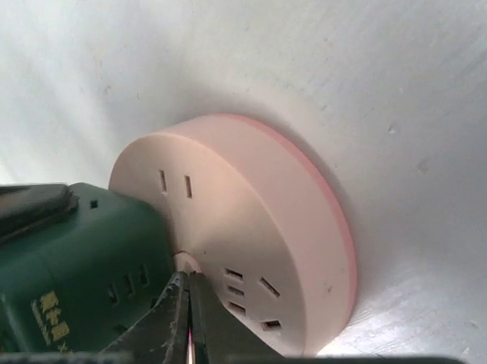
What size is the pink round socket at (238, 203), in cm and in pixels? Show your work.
Real span ≈ 8.2 cm
Edges: (167, 129), (347, 317)
Apparent span = sqrt((347 - 167)^2 + (317 - 129)^2) = 260 px
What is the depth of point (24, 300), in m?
0.119
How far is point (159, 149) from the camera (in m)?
0.136
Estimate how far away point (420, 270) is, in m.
0.118
